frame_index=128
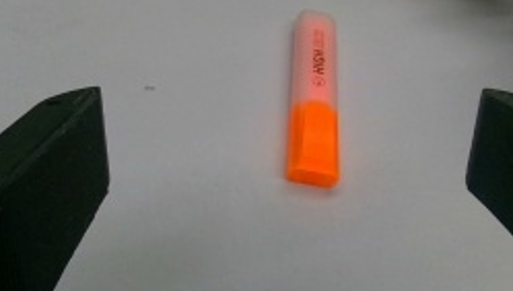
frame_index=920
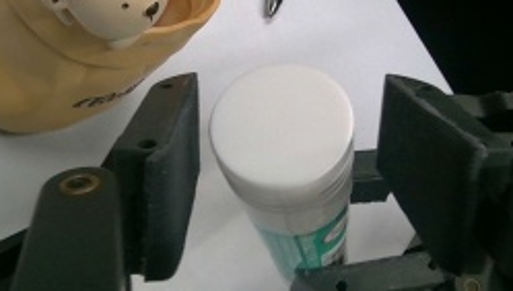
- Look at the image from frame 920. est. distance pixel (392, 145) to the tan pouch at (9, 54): 120 mm
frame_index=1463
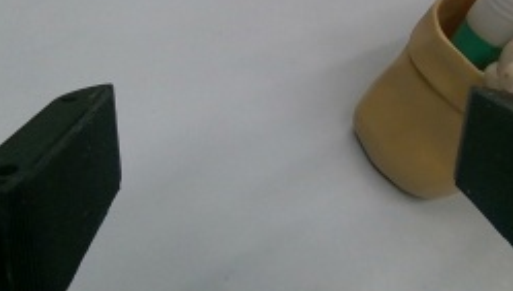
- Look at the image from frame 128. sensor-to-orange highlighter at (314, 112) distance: 222 mm
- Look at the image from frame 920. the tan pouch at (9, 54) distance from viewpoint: 141 mm
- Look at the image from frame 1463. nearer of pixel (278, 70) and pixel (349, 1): pixel (278, 70)
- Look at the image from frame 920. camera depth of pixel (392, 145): 106 mm
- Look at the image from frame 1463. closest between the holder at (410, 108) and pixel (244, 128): the holder at (410, 108)
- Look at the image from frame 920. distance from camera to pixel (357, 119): 344 mm
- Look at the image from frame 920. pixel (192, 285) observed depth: 208 mm
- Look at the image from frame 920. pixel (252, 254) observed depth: 236 mm
